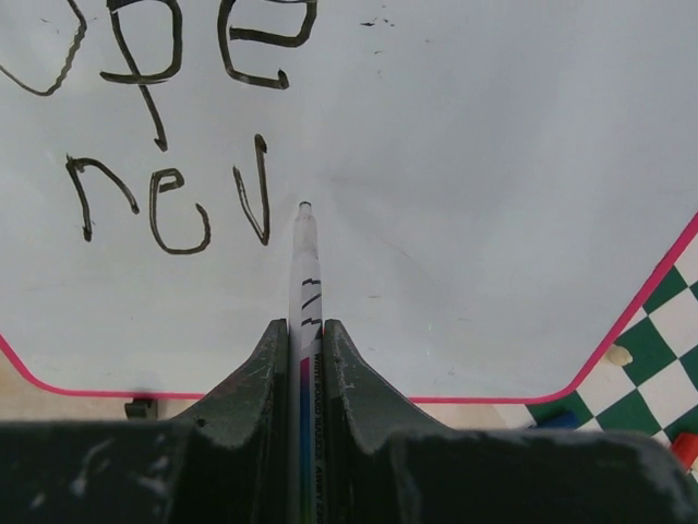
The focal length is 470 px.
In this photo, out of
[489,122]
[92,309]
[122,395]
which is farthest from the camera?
[122,395]

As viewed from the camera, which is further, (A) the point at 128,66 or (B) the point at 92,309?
(B) the point at 92,309

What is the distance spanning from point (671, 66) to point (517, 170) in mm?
58

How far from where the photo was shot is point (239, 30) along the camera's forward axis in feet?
0.485

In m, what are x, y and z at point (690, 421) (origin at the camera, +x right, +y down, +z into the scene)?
(0.247, 0.116, 0.351)

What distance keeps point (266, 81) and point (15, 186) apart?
115 mm

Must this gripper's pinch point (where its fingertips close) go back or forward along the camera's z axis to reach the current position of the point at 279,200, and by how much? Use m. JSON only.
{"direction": "forward", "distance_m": 0.047}

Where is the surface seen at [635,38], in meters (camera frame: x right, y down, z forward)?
(0.092, -0.072, 0.156)

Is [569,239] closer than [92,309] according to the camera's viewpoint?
Yes

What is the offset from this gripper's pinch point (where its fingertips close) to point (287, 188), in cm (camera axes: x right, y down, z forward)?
(-1.3, -5.1, 4.3)

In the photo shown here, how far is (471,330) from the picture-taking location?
0.856ft

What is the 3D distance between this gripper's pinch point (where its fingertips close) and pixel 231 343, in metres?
0.131

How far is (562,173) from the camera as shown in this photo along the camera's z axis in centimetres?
19.1

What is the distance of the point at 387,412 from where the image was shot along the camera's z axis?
7.7 cm

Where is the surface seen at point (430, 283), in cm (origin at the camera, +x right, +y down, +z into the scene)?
(3.9, 1.0, 23.4)

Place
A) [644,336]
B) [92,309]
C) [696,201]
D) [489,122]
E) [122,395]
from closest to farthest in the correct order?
[489,122] < [696,201] < [92,309] < [122,395] < [644,336]

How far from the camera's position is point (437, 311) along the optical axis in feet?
0.817

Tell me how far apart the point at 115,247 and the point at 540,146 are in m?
0.185

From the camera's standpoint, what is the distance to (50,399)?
1.037ft

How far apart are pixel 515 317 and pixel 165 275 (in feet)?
0.593

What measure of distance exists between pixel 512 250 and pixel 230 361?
169mm

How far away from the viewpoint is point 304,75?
0.522 ft

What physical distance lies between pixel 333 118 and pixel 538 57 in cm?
7.1

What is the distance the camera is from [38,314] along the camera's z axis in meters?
0.241

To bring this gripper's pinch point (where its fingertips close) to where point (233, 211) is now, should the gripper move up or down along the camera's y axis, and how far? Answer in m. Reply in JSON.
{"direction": "up", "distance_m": 0.043}

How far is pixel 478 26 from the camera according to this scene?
0.495 ft
